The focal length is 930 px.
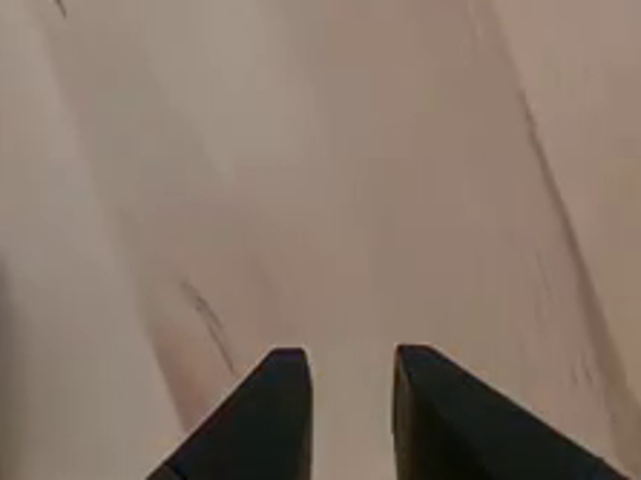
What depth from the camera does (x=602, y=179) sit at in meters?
0.199

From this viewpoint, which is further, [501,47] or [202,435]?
[501,47]

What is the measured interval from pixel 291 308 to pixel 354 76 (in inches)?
2.02

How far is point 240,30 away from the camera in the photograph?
0.198 metres

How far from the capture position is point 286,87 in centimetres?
19.8

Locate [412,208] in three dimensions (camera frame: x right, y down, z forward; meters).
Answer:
(0.019, -0.007, 0.199)

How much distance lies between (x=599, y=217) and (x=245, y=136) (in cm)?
7.7

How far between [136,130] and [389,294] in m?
0.064

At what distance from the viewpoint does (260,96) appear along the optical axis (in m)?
0.198

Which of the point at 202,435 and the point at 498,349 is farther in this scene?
the point at 498,349

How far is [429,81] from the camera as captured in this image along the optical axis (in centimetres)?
19.9

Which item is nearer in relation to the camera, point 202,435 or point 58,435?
point 202,435

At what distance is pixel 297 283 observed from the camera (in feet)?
0.653

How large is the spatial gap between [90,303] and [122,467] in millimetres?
36

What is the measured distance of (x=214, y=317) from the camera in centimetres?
19.9

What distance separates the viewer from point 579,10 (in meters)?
0.199

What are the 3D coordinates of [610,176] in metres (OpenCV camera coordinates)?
(0.061, -0.013, 0.199)

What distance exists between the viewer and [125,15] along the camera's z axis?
0.198 m

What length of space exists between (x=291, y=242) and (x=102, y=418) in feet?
0.182

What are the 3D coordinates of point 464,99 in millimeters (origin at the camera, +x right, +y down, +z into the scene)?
(30, -30, 199)

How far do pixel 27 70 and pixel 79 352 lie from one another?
0.203 ft
